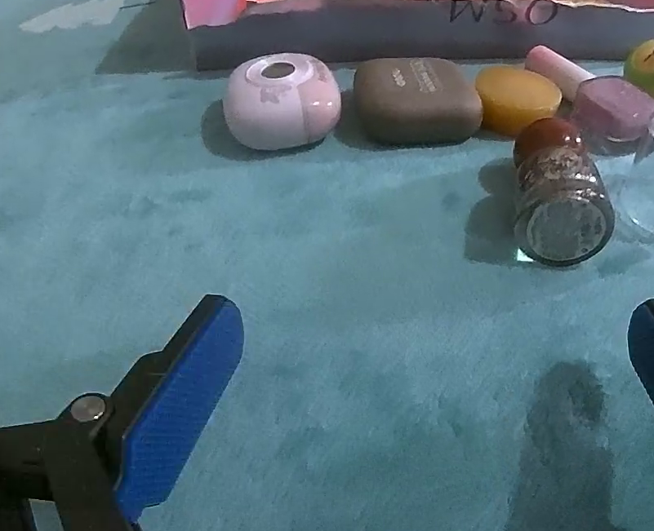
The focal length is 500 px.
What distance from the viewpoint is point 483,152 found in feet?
0.600

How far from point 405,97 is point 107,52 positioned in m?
0.190

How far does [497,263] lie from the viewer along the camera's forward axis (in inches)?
5.72

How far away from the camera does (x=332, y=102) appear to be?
0.180 m

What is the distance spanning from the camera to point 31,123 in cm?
20.9

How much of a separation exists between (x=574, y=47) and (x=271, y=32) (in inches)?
6.43

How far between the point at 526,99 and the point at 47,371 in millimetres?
195

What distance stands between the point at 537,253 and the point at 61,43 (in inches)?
12.04

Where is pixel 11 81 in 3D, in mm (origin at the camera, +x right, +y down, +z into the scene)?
(-194, -93, 242)

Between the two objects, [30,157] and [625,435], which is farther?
[30,157]

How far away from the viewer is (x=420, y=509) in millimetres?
99

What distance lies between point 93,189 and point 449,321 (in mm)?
134

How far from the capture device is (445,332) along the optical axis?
0.130 meters

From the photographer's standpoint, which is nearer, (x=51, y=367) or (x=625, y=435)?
(x=625, y=435)

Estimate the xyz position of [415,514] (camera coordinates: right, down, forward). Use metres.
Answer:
(0.016, 0.054, 0.099)

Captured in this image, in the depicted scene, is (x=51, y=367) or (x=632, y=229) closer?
(x=51, y=367)

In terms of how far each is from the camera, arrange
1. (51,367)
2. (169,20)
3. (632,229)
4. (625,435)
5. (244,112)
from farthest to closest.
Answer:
(169,20) > (244,112) > (632,229) > (51,367) > (625,435)

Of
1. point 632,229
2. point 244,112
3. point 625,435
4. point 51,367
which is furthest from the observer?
point 244,112

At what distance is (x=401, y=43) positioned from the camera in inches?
8.90

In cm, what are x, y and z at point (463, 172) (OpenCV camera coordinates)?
(4.9, -3.3, 17.5)

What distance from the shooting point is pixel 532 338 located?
12.6 cm

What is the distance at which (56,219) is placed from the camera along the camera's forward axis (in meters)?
0.164

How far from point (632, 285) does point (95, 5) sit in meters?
0.392
